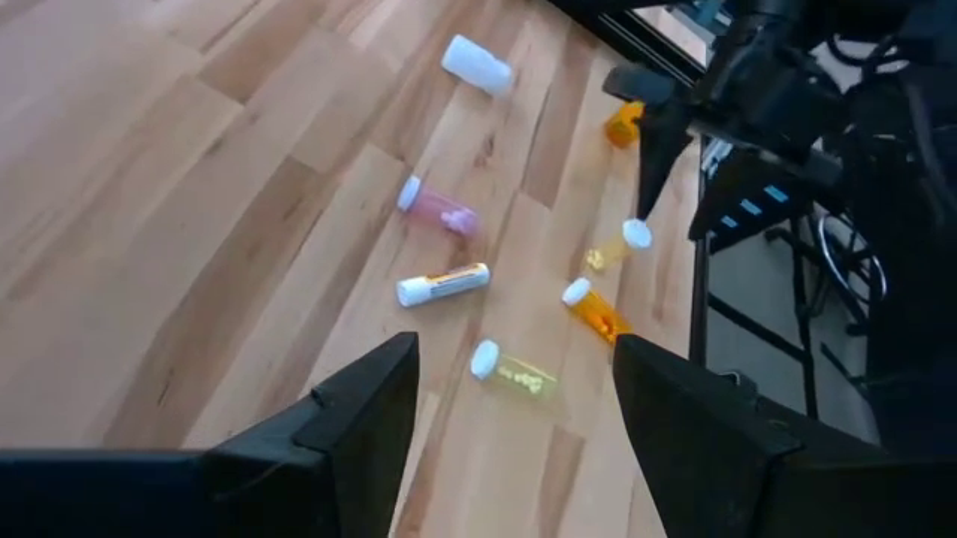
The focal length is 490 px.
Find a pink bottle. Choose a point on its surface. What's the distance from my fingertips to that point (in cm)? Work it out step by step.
Where the fingertips would meet: pixel (526, 357), depth ≈ 11.0 cm
Pink bottle: pixel (420, 202), depth ≈ 38.6 cm
Ahead = object depth − fingertip depth = 38.6 − 11.0 = 27.6 cm
Right of the fingertips ≈ -5.8 cm
Down from the fingertips ≈ -7.5 cm
Total distance = √(ahead² + right² + down²) = √(27.6² + (-5.8)² + (-7.5)²) = 29.2 cm
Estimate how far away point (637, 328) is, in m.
0.45
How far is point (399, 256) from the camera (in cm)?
36.8
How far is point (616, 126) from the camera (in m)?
0.54
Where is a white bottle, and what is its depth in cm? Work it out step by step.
Pixel: (470, 62)
Opposite edges: (448, 49), (509, 86)
Size in pixels = √((509 − 448)² + (86 − 49)²) = 71 px
True size ≈ 6.8 cm
Depth = focal length × true size ÷ size in pixels = 490 × 6.8 ÷ 71 = 46.9 cm
